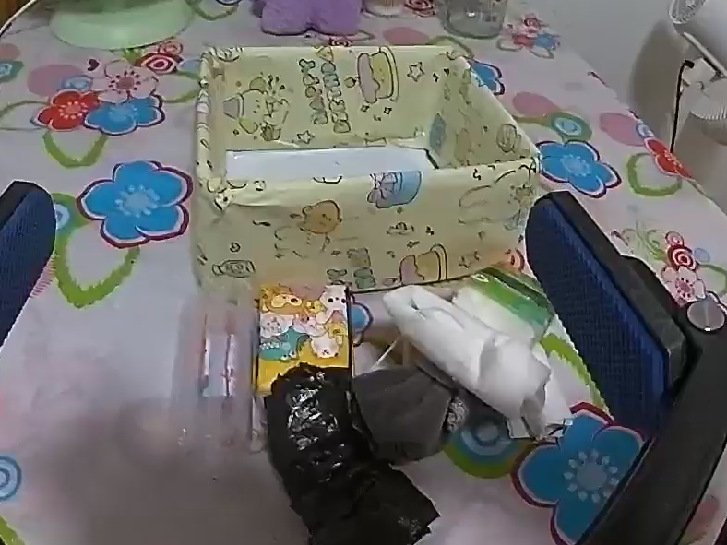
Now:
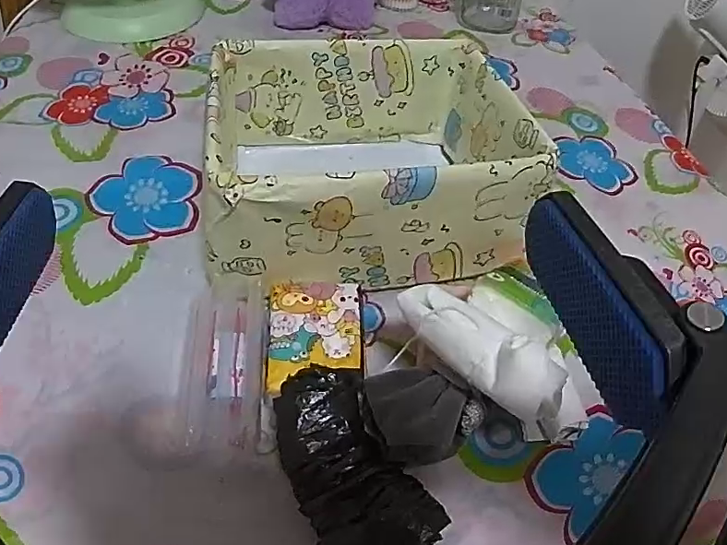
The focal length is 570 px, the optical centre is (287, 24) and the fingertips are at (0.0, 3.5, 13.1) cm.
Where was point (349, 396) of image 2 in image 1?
[338, 395]
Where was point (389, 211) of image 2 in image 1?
[375, 215]
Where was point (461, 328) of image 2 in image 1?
[447, 328]
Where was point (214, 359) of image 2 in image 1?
[206, 359]
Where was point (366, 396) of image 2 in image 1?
[354, 394]
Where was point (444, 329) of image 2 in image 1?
[429, 329]
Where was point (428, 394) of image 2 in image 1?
[414, 392]
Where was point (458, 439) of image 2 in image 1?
[445, 436]
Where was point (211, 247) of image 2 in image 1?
[202, 250]
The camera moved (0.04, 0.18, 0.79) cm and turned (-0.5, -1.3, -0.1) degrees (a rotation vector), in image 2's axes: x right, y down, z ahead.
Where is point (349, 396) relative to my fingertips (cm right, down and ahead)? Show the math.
In image 1: (338, 395)
Lens distortion: too large to triangulate
Estimated depth ≈ 22.2 cm
Right of the camera ≈ 2.9 cm
Down from the camera ≈ 17.3 cm
Offset = (right, down, depth) - fingertips = (2.9, 17.3, 22.2) - (0.0, 3.5, 13.1) = (2.9, 13.8, 9.1) cm
Would closing now pinch that exact spot? no
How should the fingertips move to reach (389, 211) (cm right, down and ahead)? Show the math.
In image 1: (375, 215)
Lens distortion: small
Without the rotation = (375, 215) rotated by (0.5, 1.3, 0.1) degrees = (388, 210)
Parallax in x = 388 - 389 = -1 px, too small to triangulate
Estimated depth ≈ 28.1 cm
Right of the camera ≈ 5.3 cm
Down from the camera ≈ 9.7 cm
Offset = (right, down, depth) - fingertips = (5.3, 9.7, 28.1) - (0.0, 3.5, 13.1) = (5.3, 6.2, 15.0) cm
Would closing now pinch that exact spot? no
